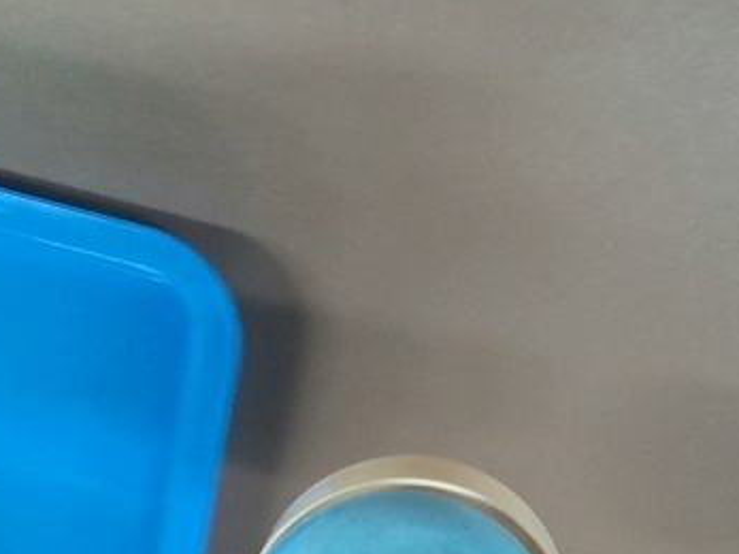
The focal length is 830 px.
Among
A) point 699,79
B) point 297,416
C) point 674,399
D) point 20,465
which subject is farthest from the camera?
point 20,465

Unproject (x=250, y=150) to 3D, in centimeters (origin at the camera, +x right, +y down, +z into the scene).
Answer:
(-4.0, -4.3, 28.9)

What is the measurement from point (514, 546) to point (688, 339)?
0.550 feet

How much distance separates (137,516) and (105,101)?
0.155 metres

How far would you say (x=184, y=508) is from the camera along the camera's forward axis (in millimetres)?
286

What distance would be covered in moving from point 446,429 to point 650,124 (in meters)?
0.128

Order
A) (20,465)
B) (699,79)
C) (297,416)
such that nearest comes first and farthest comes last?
(699,79) → (297,416) → (20,465)

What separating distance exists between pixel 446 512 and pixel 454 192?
16.0cm

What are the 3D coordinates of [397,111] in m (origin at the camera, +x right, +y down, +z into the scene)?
(0.010, -0.055, 0.278)

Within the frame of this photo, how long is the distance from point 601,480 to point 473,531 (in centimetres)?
17.6

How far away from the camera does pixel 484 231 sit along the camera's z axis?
0.922ft

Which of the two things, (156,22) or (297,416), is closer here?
(156,22)

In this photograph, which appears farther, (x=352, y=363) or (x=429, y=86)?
(x=352, y=363)

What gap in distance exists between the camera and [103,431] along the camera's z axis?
31.8 cm

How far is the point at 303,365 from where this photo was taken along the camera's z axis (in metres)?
0.302

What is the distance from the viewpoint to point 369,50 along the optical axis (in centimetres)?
27.5

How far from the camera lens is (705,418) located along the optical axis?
0.281 metres

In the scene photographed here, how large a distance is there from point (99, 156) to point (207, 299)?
2.80 inches

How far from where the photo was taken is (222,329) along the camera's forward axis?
0.269m

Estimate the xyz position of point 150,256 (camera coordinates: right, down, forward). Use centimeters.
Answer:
(-6.8, -0.6, 26.8)

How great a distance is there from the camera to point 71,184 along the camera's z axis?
0.302m

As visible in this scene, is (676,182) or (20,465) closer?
(676,182)

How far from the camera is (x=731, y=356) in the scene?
27.5 cm
